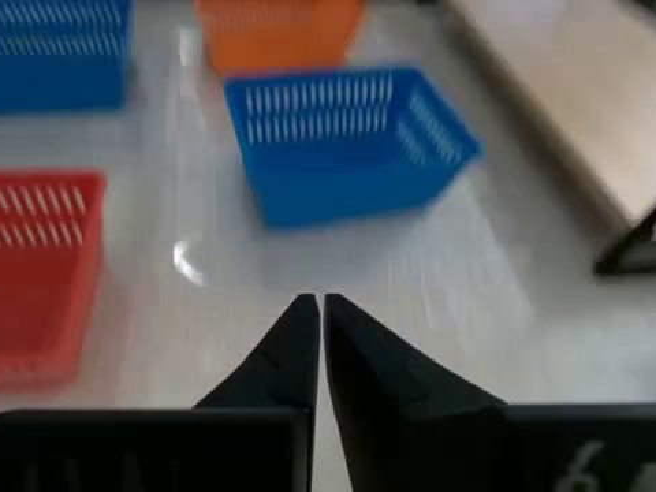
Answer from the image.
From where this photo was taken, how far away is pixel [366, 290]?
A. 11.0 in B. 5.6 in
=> A
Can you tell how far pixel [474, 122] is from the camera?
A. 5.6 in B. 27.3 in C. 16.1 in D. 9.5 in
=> C
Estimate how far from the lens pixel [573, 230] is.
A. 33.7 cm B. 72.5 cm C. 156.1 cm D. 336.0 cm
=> A
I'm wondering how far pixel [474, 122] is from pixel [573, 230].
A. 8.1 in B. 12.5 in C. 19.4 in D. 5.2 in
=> D
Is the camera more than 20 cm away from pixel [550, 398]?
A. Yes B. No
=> A
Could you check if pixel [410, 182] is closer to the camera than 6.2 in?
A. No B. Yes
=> A
